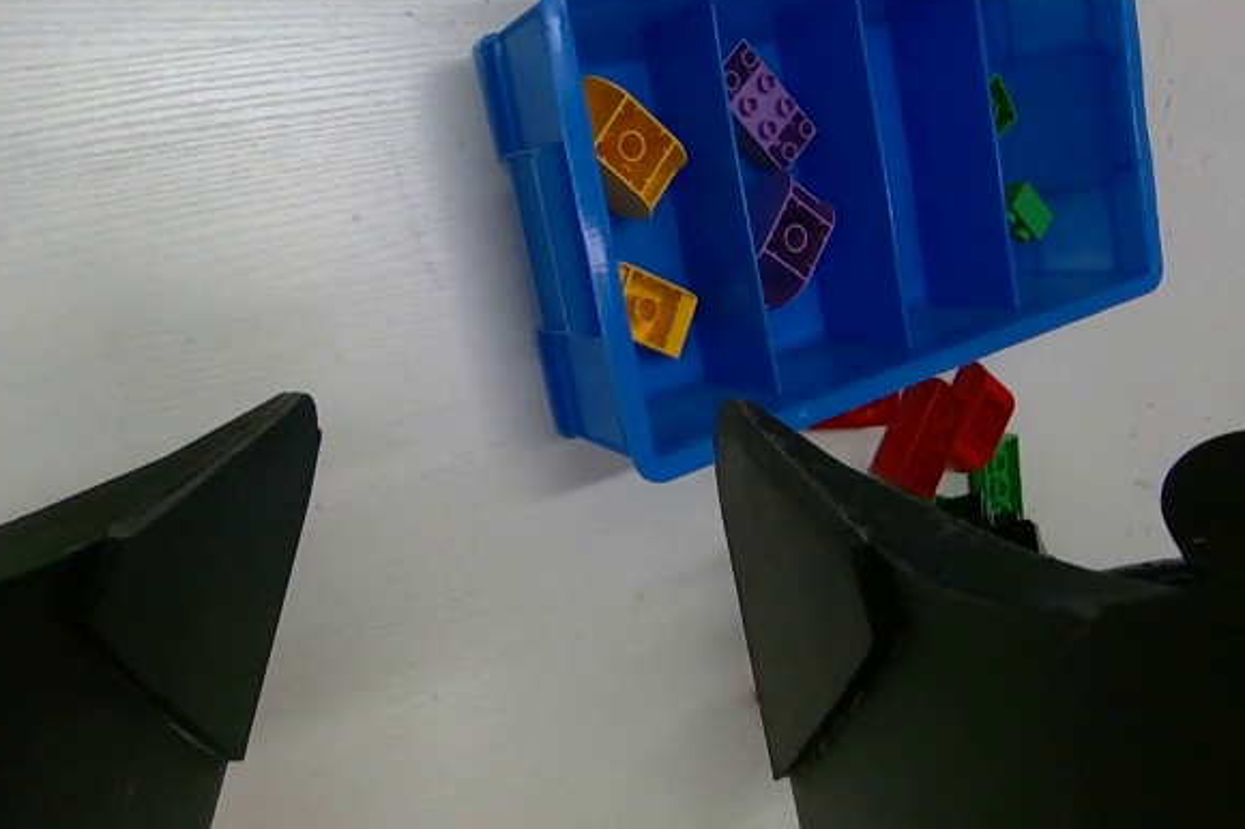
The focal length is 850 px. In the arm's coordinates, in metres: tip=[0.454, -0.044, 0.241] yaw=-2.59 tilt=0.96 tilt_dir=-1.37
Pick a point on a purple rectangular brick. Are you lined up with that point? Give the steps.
Purple rectangular brick: pixel (795, 222)
Going straight down, the gripper lands at: (299, 359)
Gap right in the picture ≈ 0.229 m
Gap up in the picture ≈ 0.065 m
Picture right, in the arm's axes = (cos(yaw), sin(yaw)) = (cos(-2.59), sin(-2.59)) = (-0.852, -0.524)
Picture up, in the arm's axes = (-sin(yaw), cos(yaw)) = (0.524, -0.852)
Move = gap right × picture right + gap up × picture up = 0.229 × (-0.852, -0.524) + 0.065 × (0.524, -0.852) = (-0.161, -0.175) m
Target = tip + move = (0.454, -0.044) + (-0.161, -0.175) = (0.293, -0.219) m
Length of the move = √((-0.161)² + (-0.175)²) = 0.238 m
Lined up (within 0.02 m)? 0.238 ≥ 0.02, so no
